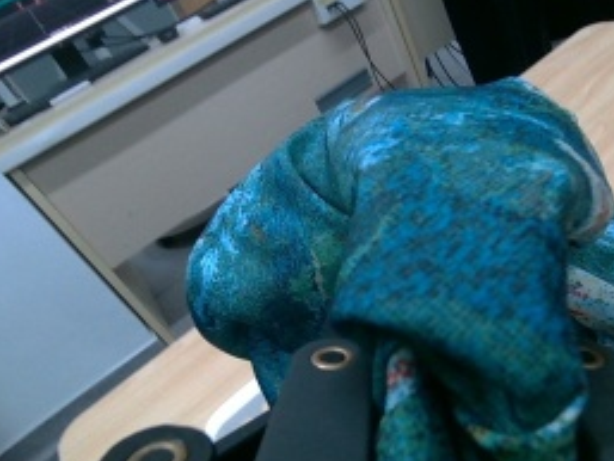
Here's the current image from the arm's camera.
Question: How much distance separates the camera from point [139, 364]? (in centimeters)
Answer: 153.2

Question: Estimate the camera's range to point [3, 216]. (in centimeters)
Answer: 129.5

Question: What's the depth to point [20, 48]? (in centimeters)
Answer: 158.3

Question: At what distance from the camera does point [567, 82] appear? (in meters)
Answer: 0.569

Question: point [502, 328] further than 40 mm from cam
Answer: yep

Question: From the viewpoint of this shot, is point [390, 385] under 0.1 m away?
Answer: yep

